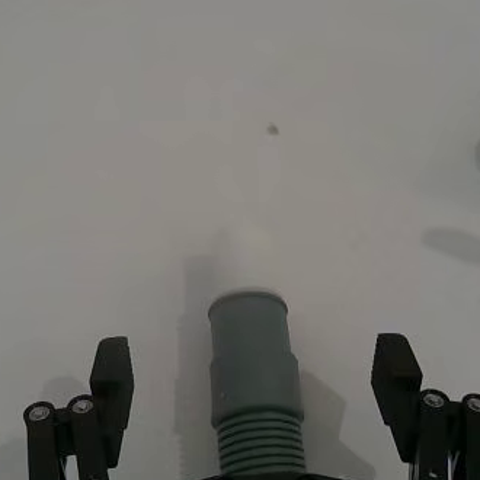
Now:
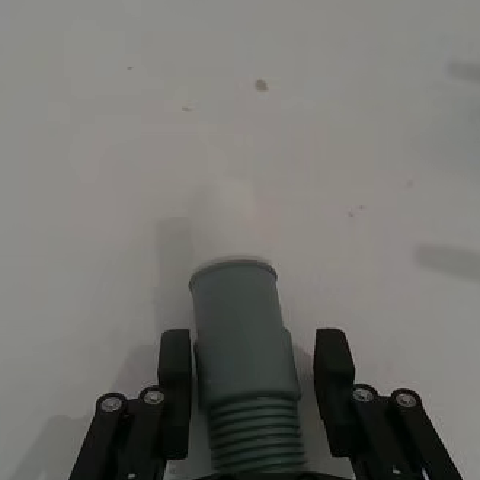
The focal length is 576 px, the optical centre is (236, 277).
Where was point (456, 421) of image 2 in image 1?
hidden
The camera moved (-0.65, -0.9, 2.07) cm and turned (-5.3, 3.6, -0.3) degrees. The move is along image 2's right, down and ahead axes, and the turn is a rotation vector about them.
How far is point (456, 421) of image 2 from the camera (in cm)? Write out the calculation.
In image 1: hidden, so can't triangulate
Depth ≈ 13.8 cm
